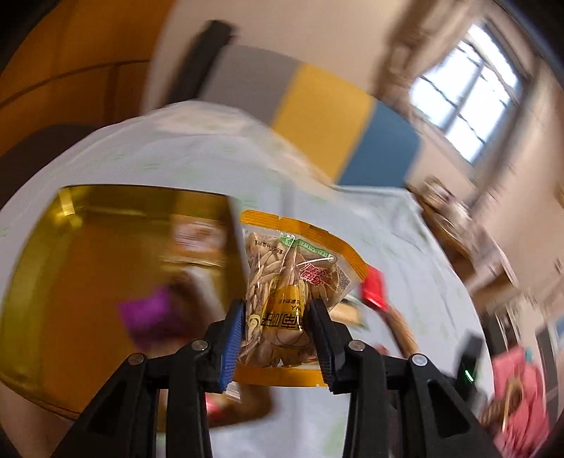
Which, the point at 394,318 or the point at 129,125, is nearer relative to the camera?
the point at 394,318

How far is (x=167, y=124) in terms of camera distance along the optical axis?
1.697 ft

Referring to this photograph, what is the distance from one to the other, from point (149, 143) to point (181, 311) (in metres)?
0.414

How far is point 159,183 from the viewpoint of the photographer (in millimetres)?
335

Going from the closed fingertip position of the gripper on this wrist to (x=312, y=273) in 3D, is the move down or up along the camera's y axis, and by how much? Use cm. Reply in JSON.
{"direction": "up", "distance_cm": 2.1}

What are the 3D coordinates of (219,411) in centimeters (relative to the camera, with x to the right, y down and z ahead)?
(-5.4, 15.4, 15.4)

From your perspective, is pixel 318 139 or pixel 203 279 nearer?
pixel 203 279

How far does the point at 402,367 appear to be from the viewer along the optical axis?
6.0 centimetres

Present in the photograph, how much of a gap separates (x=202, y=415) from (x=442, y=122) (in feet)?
6.187

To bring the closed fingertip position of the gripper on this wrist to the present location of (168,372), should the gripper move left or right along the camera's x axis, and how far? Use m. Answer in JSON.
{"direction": "left", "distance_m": 0.039}

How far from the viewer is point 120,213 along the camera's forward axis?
0.846 feet

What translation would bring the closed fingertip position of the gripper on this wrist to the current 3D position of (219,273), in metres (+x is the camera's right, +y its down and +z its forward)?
(-0.070, -0.001, 0.127)

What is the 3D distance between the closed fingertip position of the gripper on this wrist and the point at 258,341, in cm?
3.4

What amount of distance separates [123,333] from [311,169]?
949 mm

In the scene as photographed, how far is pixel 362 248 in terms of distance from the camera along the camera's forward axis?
45.0 centimetres

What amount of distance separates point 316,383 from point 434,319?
48.6 cm

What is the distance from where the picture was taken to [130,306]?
0.569 ft

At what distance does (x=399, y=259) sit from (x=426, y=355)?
261 millimetres

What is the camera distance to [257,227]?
11.6 centimetres

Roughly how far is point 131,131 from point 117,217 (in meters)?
0.345

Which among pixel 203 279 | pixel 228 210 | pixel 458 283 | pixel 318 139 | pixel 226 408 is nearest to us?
pixel 226 408

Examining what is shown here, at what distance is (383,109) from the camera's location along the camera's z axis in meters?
0.794

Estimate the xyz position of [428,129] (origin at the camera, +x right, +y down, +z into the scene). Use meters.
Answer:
(1.004, -0.771, 1.022)

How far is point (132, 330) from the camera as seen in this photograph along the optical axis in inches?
6.79

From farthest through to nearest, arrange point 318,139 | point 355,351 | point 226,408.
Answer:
point 318,139 > point 226,408 > point 355,351

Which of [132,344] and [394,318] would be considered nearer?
[132,344]

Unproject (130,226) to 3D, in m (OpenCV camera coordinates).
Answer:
(-0.207, -0.028, 0.255)
